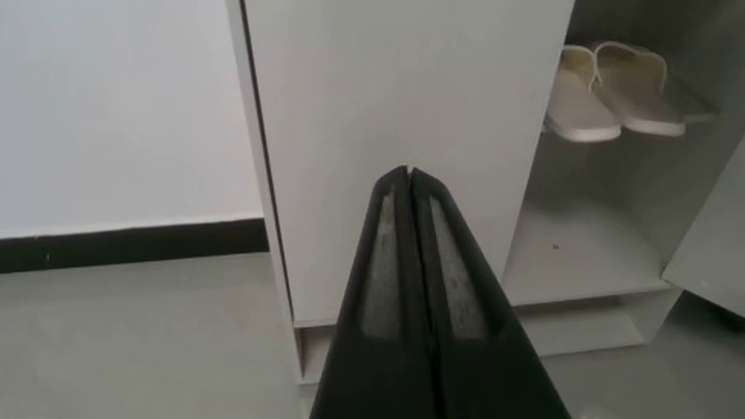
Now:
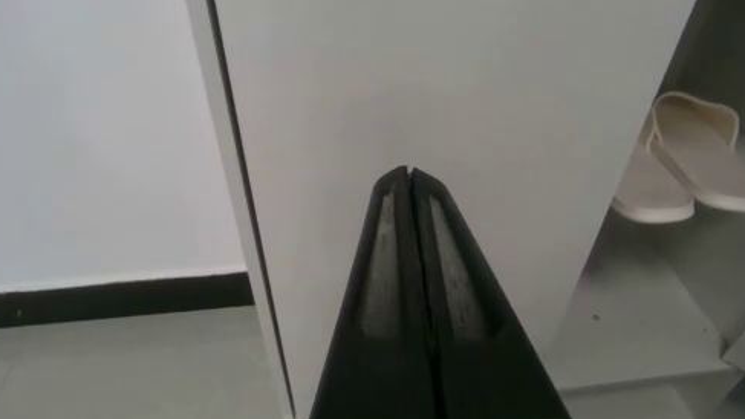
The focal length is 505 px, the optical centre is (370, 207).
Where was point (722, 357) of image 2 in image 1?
[661, 276]
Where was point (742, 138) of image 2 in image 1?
[670, 82]
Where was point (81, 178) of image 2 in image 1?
[107, 127]
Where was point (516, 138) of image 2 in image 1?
[465, 53]
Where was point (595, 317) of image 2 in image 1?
[555, 246]
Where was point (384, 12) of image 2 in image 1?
out of view
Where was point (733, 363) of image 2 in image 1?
[670, 280]
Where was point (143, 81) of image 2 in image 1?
[163, 39]
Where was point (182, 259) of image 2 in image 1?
[193, 206]
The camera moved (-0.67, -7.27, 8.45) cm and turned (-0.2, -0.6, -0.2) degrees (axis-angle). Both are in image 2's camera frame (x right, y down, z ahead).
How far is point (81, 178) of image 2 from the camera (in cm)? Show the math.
In image 1: (107, 127)
Lens distortion: small
Corrected for the turn = (107, 127) rotated by (0.2, 0.6, 0.2) degrees = (114, 125)
Parallax in y = 125 - 178 = -53 px
Pixels from centre = 125 - 207 = -82 px
Depth = (focal length * move down - pixels from centre * move ahead) / parallax = (505 * (-7.27) - (-82) * 8.45) / (-53) = (-3671.35 - (-692.9)) / (-53) = -2978.45 / (-53) = 56.2 cm
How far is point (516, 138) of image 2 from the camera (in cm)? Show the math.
In image 1: (465, 53)
Lens distortion: small
Corrected for the turn = (465, 53) rotated by (0.2, 0.6, 0.2) degrees = (471, 51)
Parallax in y = 51 - 138 = -87 px
Pixels from centre = 51 - 207 = -156 px
Depth = (focal length * move down - pixels from centre * move ahead) / parallax = (505 * (-7.27) - (-156) * 8.45) / (-87) = (-3671.35 - (-1318.2)) / (-87) = -2353.15 / (-87) = 27.0 cm
